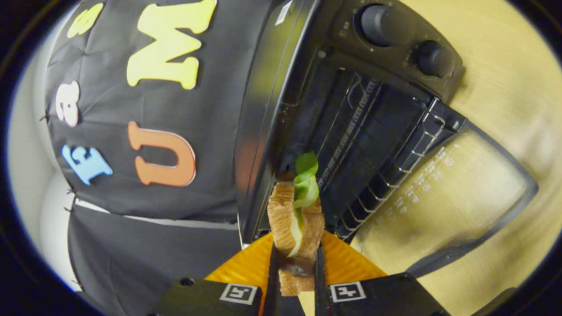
Depth reading at the point at column 159, row 72? No need to be exact.
45 centimeters

Given the point at column 321, row 26 and the point at column 213, row 201, return the one closer to the camera.
the point at column 321, row 26

Which object, the point at column 450, row 224 or the point at column 172, row 145, has more distance to the camera?
the point at column 172, row 145

